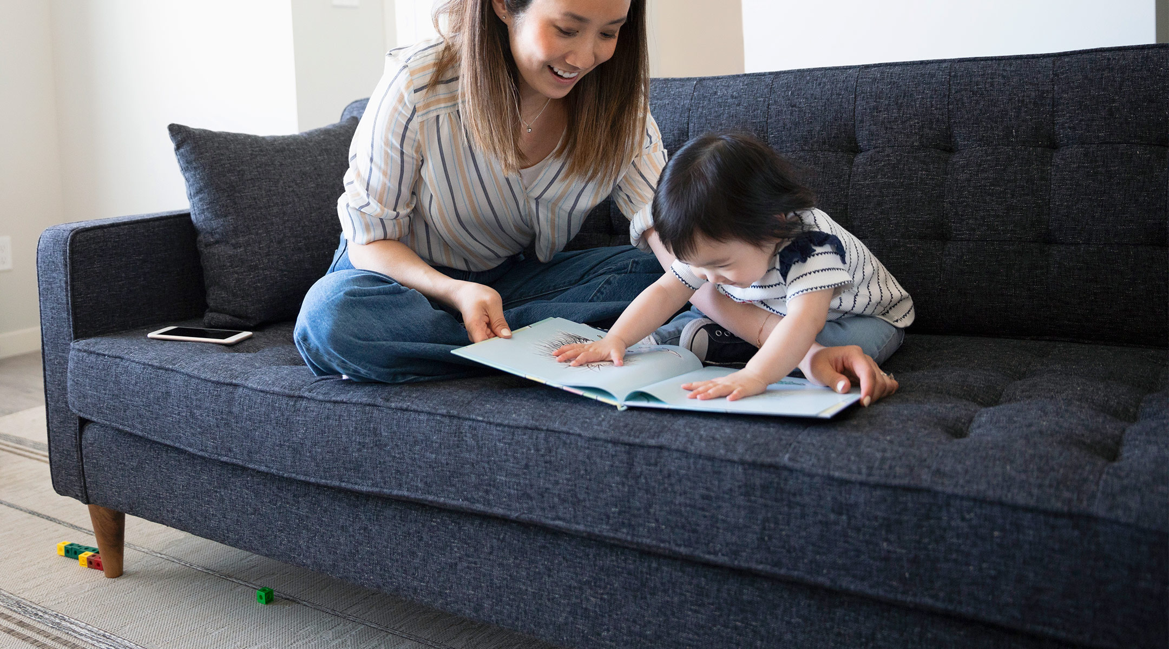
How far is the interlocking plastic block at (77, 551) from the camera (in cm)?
159.3
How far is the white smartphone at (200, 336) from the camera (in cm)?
148.8
